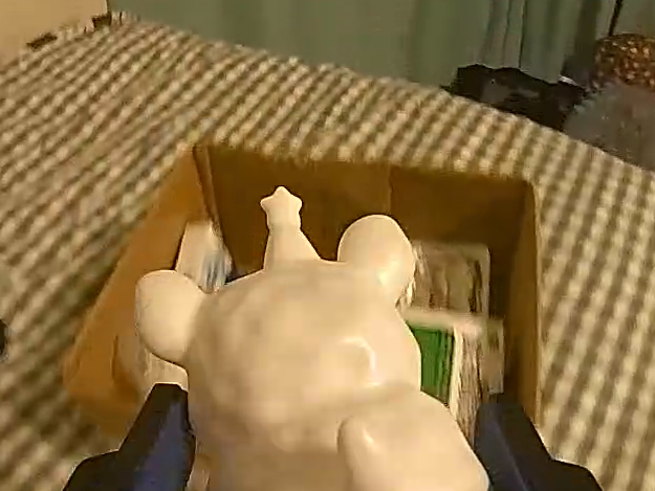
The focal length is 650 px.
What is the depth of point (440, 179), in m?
0.390
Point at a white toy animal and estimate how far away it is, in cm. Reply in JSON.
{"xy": [327, 423], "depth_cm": 9.4}
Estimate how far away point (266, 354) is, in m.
0.101
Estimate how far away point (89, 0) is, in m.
0.769
